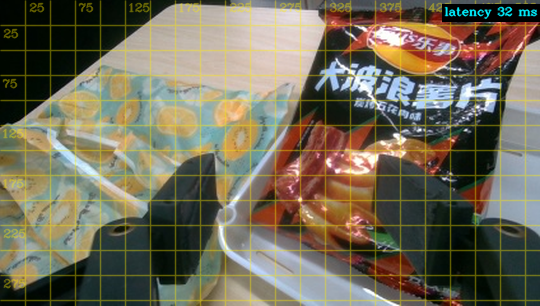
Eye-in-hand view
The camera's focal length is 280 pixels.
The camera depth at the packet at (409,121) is 168 millimeters.
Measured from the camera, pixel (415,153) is 163 millimeters away.
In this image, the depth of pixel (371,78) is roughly 187 millimeters.
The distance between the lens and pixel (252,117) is 288 millimeters.
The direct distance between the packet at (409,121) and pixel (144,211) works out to 205 millimeters.
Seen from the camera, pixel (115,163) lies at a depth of 303 millimeters.
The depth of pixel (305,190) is 191 millimeters.
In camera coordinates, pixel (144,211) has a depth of 223 millimeters.
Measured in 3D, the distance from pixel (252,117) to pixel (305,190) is 122 millimeters.
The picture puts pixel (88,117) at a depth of 391 millimeters.
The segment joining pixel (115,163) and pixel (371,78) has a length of 273 millimeters.
